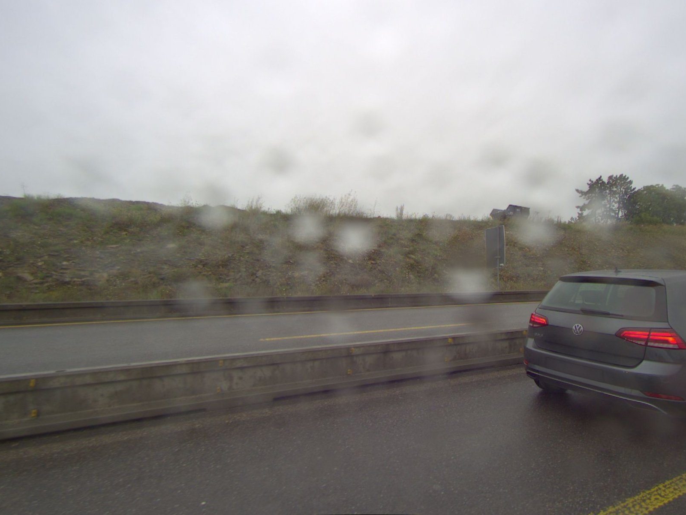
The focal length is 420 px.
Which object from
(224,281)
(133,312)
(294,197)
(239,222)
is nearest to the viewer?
(133,312)

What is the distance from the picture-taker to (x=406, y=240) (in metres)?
26.8

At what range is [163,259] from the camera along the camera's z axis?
1856cm

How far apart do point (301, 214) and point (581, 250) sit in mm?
23455

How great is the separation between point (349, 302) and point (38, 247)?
12702 millimetres

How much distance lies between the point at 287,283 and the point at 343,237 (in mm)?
6422

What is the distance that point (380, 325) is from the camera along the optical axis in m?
9.53

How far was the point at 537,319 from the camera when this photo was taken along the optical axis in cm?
374

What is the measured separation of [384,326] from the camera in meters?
9.38

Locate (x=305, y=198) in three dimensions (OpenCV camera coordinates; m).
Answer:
(-2.36, -3.56, 26.78)

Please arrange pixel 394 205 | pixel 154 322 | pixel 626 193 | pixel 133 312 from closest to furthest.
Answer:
pixel 154 322
pixel 133 312
pixel 394 205
pixel 626 193

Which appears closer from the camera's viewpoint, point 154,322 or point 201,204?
point 154,322

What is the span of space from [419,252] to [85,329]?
18841 millimetres

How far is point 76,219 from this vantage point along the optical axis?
64.7 ft

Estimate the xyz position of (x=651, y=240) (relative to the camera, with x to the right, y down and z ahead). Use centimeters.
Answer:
(3180, -175, 4158)

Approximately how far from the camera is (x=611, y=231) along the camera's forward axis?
1626 inches

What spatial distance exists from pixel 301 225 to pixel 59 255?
38.4 ft

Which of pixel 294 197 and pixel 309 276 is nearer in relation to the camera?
pixel 309 276

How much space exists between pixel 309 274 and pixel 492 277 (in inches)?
470

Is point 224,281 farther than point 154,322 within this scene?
Yes

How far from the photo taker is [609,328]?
3.32 meters

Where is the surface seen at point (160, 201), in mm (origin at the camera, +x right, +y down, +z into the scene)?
(-9976, -2927, 23936)

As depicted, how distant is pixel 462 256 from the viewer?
88.9 feet
